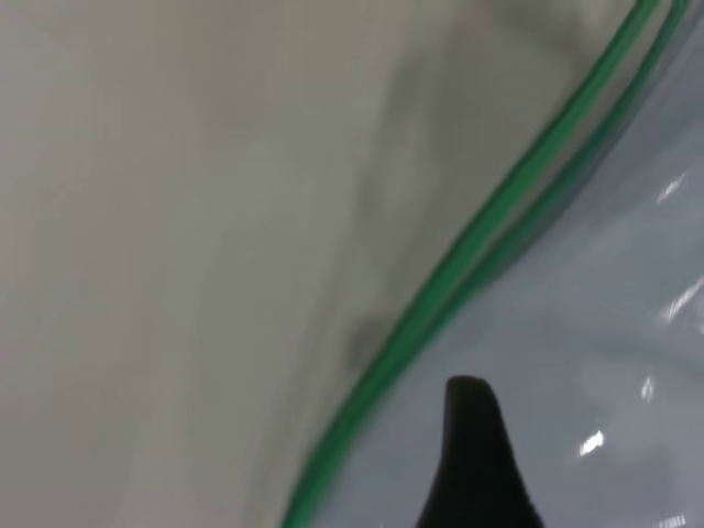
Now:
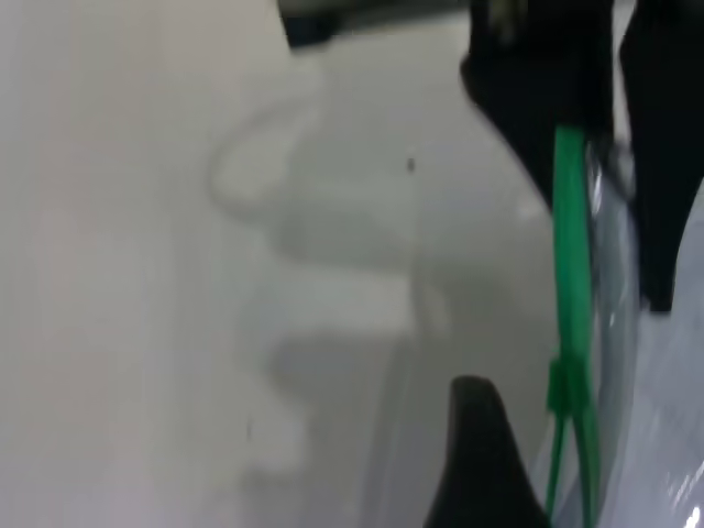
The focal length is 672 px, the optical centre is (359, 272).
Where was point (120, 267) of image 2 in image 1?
[301, 214]
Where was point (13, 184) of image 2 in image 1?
[220, 119]
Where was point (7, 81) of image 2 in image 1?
[231, 22]
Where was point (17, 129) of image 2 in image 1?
[232, 68]
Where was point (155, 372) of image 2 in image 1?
[315, 318]
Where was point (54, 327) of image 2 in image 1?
[233, 257]
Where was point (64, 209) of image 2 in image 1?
[261, 150]
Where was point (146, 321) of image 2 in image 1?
[316, 269]
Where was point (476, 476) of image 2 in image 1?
on the gripper
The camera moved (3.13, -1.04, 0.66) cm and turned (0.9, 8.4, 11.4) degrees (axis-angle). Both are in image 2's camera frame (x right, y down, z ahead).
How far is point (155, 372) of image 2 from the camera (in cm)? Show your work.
Same point in image 1: (315, 318)
Lens distortion: small
With the camera's turn undone = (315, 318) rotated by (-0.9, -8.4, -11.4) degrees = (226, 347)
Parallax in x = 226 − 155 = 71 px
Pixels from centre = 226 − 359 = -133 px
Depth = (focal length × move right − pixels from centre × move ahead) ÷ parallax = (672 × 3.13 − (-133) × 0.66) ÷ 71 = (2103.36 − (-87.78)) ÷ 71 = 2191.14 ÷ 71 = 30.9 cm
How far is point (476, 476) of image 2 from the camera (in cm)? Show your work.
Same point in image 1: it moves with the camera, so can't triangulate
Depth ≈ 9.2 cm
